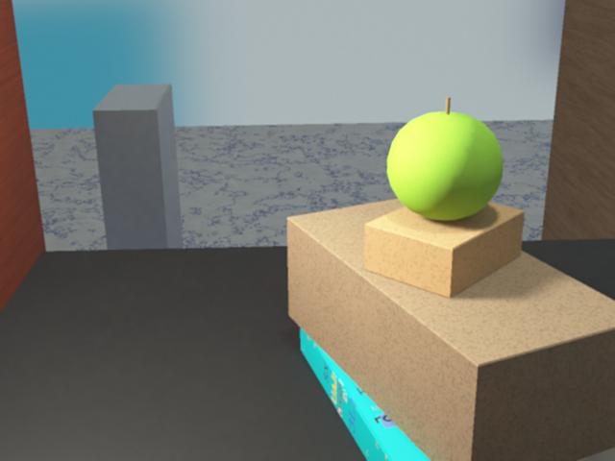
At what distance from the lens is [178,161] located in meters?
3.898

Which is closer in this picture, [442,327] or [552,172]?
[442,327]

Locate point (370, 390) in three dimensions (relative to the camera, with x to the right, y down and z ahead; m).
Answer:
(0.040, 0.102, 0.525)

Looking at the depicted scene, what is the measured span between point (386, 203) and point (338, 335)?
0.413 ft

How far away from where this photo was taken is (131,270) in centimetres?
78.3

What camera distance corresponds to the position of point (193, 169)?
3.780m

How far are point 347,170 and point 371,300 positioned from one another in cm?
325.9

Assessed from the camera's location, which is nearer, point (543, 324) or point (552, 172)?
point (543, 324)

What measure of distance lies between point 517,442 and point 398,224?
5.68 inches

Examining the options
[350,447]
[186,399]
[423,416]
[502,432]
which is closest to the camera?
[502,432]

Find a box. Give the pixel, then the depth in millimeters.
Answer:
(443,247), 470 millimeters

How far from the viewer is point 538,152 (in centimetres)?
398.8

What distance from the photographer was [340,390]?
549 mm

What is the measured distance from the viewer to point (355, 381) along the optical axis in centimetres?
54.4

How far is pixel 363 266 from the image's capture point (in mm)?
521

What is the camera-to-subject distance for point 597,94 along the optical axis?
2.267 metres

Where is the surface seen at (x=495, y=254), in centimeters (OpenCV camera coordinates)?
(11.6, 1.4, 50.7)

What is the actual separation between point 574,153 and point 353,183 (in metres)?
1.256
